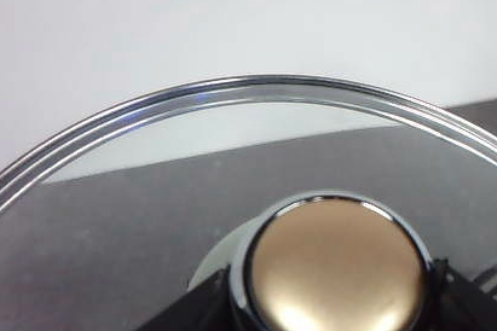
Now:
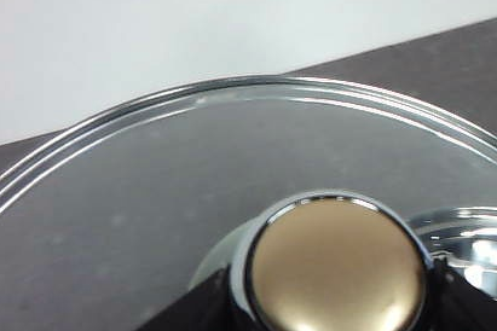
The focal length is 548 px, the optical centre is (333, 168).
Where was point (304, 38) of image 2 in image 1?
[441, 80]
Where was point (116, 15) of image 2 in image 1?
[281, 50]
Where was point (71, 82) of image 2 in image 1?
[235, 105]
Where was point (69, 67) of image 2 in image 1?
hidden
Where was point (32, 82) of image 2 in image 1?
hidden
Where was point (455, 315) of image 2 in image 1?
on the gripper
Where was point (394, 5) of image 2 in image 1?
out of view
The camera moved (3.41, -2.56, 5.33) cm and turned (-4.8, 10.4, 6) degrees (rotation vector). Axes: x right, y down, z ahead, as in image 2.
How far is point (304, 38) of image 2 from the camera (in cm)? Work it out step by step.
Match in image 1: (441, 80)
Lens distortion: small
With the camera's turn undone = (441, 80) rotated by (4.8, -10.4, -6) degrees = (329, 28)
Parallax in x = 329 - 304 = 25 px
Pixels from centre = 329 - 333 = -4 px
Depth = (focal length * move right - pixels from centre * move ahead) / parallax = (548 * 3.41 - (-4) * 5.33) / 25 = (1868.68 - (-21.32)) / 25 = 1890 / 25 = 75.6 cm
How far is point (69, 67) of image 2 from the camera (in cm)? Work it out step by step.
Match in image 1: hidden, so can't triangulate
Depth by eye: about 68.7 cm
